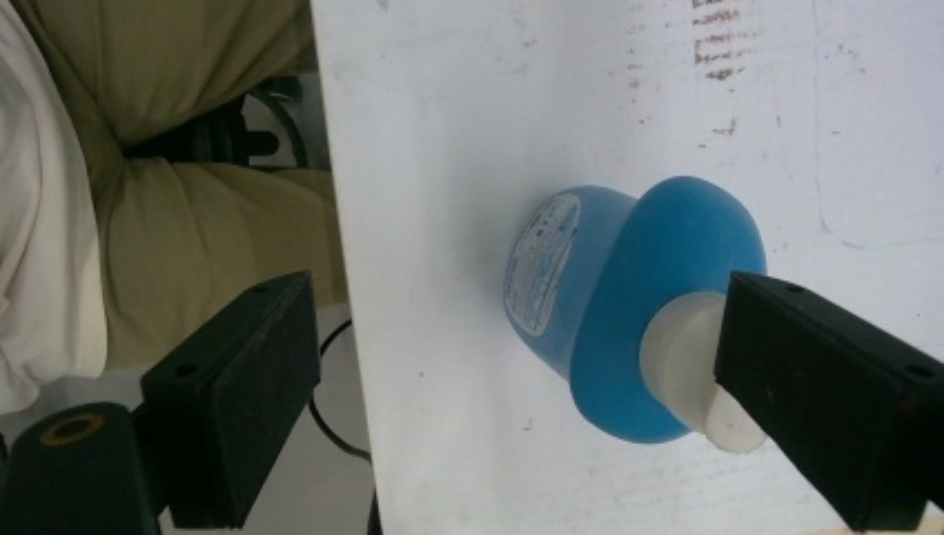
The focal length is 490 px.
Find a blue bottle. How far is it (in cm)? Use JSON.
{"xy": [615, 253], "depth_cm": 14.2}
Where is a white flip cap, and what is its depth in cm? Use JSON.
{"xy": [682, 331], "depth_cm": 11.3}
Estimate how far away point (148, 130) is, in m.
0.44
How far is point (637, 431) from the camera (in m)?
0.14
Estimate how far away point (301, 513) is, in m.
1.00
